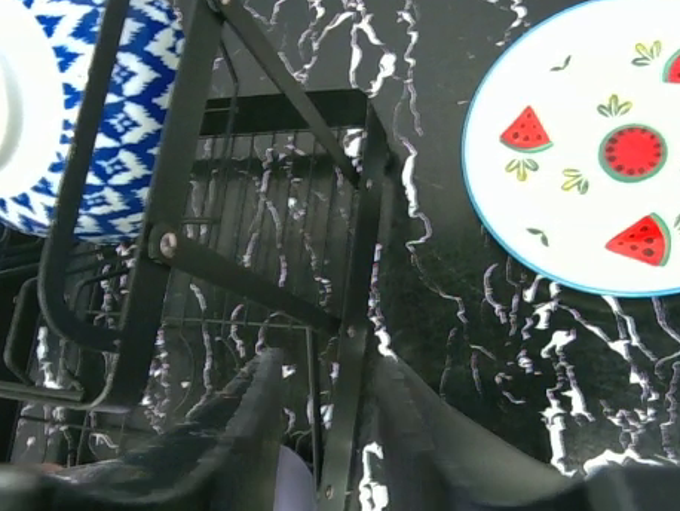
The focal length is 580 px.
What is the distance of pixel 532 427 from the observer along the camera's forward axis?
0.354 metres

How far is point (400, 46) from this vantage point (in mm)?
464

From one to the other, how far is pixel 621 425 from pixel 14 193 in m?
0.335

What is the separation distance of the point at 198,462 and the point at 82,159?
113 millimetres

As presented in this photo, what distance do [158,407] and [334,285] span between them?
0.551 ft

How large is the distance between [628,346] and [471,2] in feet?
0.917

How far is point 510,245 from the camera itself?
1.222 feet

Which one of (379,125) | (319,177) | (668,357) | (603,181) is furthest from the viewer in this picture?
(319,177)

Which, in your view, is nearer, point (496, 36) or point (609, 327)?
point (609, 327)

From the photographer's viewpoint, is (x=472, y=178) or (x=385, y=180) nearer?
(x=472, y=178)

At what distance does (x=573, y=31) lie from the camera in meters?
0.408

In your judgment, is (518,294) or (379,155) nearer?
(518,294)

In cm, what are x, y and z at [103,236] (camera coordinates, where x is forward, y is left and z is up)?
(23.0, 9.4, 0.7)

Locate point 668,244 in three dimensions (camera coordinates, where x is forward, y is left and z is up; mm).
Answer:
(351, -198, 6)

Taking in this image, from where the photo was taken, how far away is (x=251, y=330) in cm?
43.5

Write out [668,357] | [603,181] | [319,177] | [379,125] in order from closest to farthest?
[668,357]
[603,181]
[379,125]
[319,177]

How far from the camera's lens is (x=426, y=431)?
9.2cm

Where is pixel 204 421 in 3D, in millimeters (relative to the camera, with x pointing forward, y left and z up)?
(98, 23, -28)

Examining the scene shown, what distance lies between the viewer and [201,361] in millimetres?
441

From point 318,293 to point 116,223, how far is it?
21.8cm

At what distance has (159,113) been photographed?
20.9 centimetres

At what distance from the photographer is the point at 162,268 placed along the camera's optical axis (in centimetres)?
19.1

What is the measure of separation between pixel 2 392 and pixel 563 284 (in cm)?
31.7
